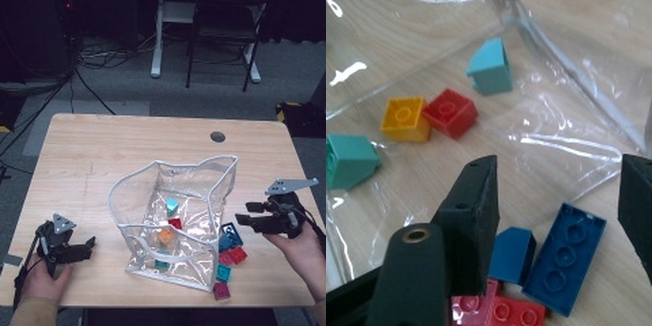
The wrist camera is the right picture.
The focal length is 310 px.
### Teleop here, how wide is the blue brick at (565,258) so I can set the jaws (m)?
0.031 m

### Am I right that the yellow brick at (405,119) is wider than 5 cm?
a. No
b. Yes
a

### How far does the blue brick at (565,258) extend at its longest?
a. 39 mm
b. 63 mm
b

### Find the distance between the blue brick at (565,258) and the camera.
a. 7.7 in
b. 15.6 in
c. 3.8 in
a

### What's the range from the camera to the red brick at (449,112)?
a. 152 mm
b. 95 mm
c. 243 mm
c

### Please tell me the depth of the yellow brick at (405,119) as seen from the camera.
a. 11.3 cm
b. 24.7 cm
b

